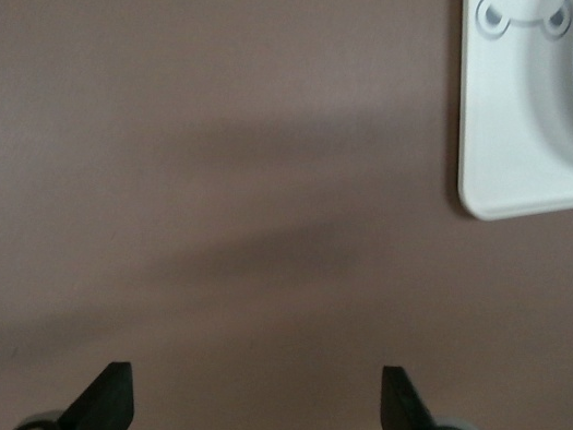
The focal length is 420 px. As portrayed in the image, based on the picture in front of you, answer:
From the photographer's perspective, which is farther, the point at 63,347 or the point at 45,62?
the point at 63,347

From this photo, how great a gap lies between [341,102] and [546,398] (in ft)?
1.32

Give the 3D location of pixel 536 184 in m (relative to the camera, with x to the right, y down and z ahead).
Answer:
(0.239, -0.029, 0.403)

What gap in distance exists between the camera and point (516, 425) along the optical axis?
0.46 meters

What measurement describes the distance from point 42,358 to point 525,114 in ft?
1.47

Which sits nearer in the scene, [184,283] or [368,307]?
[184,283]

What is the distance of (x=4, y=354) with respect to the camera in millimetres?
286

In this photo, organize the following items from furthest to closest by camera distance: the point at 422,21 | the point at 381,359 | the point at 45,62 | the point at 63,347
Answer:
the point at 381,359 → the point at 422,21 → the point at 63,347 → the point at 45,62

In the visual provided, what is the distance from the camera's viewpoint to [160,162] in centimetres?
29.8

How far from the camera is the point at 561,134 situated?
1.324 ft

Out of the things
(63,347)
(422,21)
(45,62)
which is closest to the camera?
(45,62)

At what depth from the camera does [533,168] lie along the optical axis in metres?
0.40

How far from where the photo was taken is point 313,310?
1.164 feet

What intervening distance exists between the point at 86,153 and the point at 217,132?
0.09 m

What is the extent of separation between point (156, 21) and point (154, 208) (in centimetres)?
12.6

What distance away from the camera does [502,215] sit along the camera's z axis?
1.274 ft

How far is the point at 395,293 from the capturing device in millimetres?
378

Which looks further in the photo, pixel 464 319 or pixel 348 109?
pixel 464 319

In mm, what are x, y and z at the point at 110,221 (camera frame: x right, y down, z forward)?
(-123, 4, 294)

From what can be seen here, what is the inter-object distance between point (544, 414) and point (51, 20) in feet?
1.94

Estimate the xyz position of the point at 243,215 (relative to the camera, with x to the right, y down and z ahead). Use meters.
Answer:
(-0.032, 0.001, 0.323)

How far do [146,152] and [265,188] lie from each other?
0.09 m

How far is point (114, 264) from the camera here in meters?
0.30
